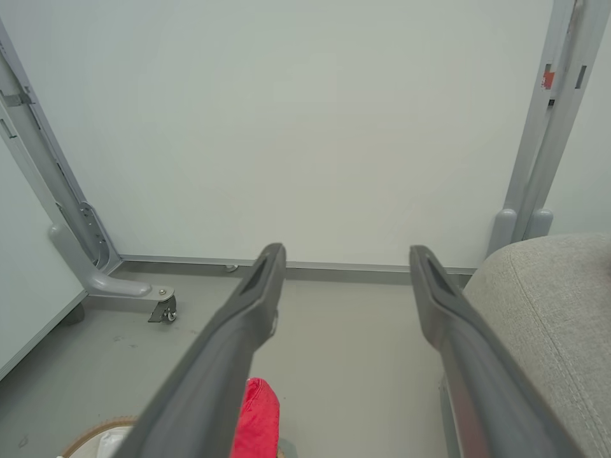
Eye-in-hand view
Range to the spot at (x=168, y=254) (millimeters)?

844 mm

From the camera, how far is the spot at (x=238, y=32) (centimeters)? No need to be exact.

52 cm

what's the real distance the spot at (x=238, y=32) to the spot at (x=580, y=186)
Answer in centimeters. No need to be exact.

68 cm

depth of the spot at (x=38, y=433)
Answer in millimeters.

573 mm

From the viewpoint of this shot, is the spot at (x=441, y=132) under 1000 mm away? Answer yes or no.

yes

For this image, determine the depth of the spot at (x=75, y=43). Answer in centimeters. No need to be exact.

59 cm

